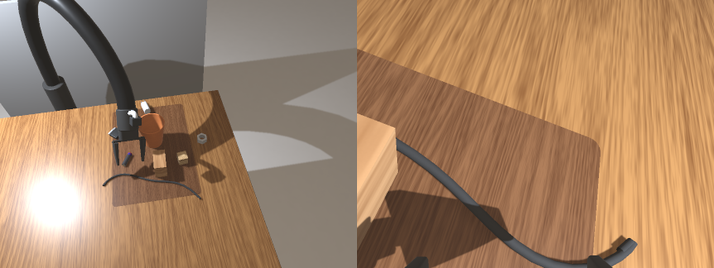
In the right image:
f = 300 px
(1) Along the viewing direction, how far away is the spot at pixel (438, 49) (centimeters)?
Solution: 23.7 centimeters
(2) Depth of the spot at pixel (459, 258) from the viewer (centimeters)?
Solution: 16.8 centimeters
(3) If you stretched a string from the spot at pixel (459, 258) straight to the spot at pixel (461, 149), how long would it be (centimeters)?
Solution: 7.1 centimeters
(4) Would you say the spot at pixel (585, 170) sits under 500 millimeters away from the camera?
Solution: yes
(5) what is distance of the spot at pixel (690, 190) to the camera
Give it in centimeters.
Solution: 26.3 centimeters
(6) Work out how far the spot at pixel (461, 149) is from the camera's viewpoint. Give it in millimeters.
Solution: 202 millimeters
